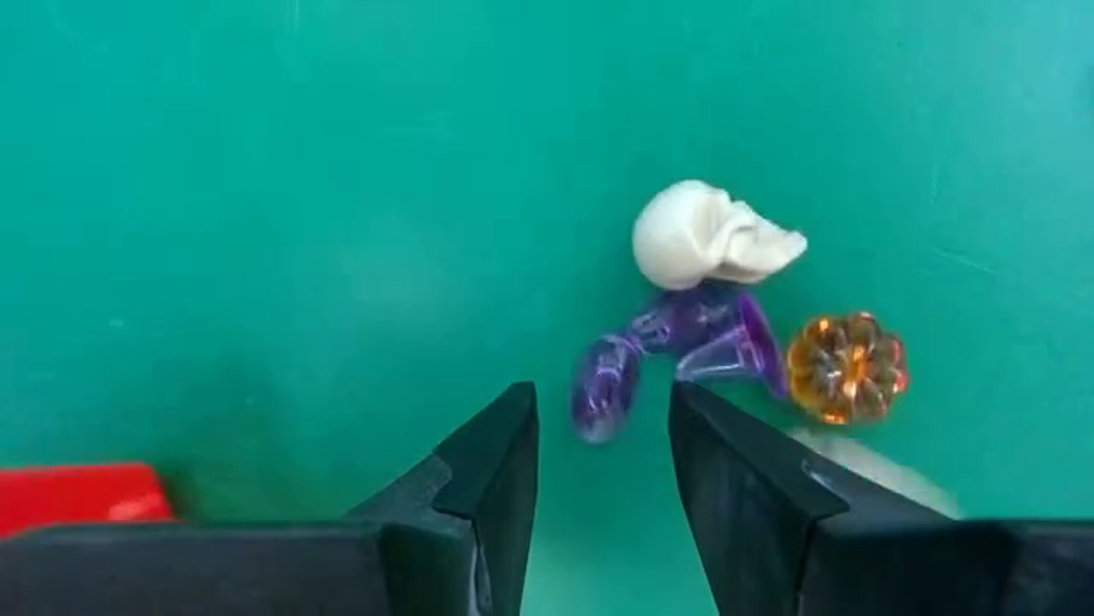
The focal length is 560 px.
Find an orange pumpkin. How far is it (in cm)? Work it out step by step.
Pixel: (841, 363)
Endpoints: (838, 315), (854, 423)
Size in pixels = √((854 − 838)² + (423 − 315)²) = 109 px
Physical size ≈ 2.3 cm
Distance from the camera = focal length × physical size ÷ size in pixels = 560 × 2.3 ÷ 109 = 11.8 cm
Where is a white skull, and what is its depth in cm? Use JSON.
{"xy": [710, 238], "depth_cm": 10.8}
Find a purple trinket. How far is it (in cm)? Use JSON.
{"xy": [674, 334], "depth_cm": 11.8}
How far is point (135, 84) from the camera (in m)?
0.13
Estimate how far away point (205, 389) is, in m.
0.12
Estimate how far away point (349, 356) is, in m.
0.12
